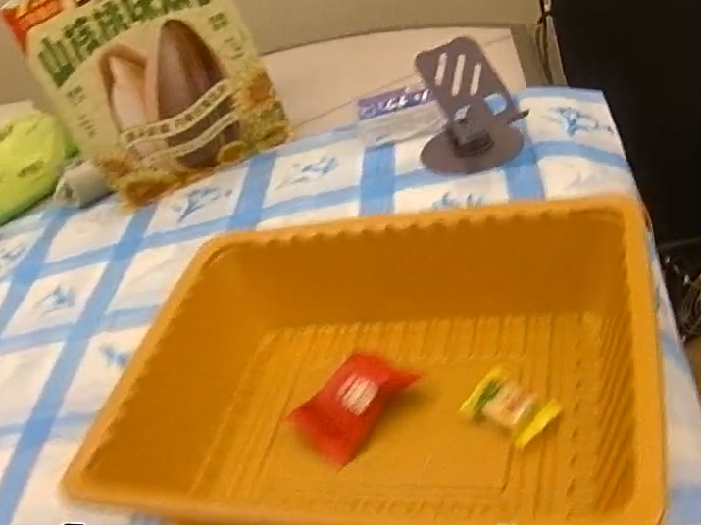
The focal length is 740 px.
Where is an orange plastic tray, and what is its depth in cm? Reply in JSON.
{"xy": [538, 291], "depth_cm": 40.6}
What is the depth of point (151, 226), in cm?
68.3
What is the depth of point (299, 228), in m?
0.452
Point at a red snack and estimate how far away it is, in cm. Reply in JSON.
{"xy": [342, 410], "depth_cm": 38.9}
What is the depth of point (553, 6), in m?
0.869
